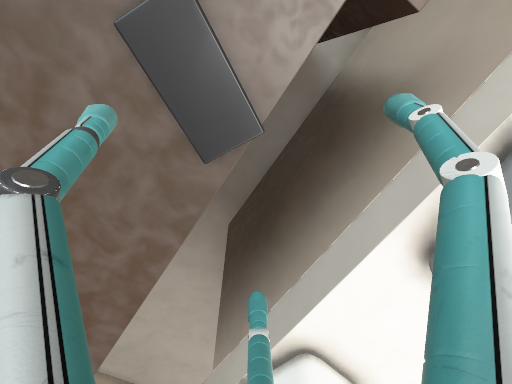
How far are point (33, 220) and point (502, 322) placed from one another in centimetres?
9.9

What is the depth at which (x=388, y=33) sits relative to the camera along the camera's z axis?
75.0 cm

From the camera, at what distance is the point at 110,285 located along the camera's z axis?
439mm

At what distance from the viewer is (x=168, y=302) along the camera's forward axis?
1495mm

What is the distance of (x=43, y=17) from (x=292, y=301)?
0.525m

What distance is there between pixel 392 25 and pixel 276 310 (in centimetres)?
80.9

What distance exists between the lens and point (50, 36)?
0.291 m

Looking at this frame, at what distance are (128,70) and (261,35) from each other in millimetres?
155

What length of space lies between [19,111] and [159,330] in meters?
1.583

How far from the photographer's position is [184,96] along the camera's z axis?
1.029 ft

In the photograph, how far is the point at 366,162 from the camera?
519mm

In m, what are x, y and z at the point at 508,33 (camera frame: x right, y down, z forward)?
(0.356, -0.223, 0.380)

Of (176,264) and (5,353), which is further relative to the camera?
(176,264)

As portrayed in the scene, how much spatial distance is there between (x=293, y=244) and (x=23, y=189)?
560 mm

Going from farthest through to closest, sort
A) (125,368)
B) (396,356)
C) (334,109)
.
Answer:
(125,368), (334,109), (396,356)

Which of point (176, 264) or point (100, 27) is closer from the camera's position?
point (100, 27)

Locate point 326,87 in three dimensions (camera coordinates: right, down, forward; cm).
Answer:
(27.4, -40.6, 104.8)

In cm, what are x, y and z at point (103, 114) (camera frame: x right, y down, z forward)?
(-7.9, -4.0, 13.9)

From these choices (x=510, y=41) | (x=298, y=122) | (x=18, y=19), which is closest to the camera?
(x=18, y=19)

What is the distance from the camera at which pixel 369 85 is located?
0.684 m

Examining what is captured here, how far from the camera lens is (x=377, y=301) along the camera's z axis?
0.433 m

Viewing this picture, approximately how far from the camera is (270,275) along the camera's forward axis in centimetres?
61.9

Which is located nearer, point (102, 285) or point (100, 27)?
point (100, 27)
